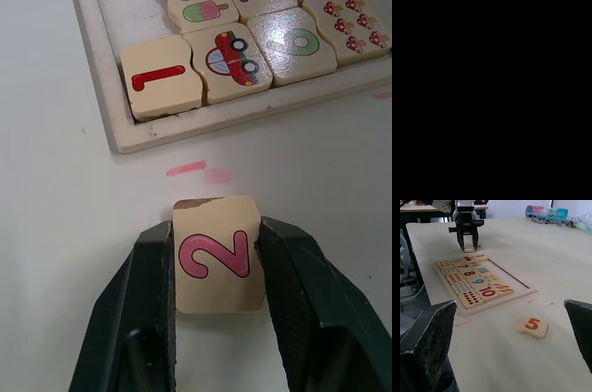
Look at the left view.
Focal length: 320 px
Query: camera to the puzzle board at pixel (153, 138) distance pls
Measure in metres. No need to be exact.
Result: 0.12 m
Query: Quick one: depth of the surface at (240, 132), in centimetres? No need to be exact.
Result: 12 cm
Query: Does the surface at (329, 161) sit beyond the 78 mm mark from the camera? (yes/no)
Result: Yes
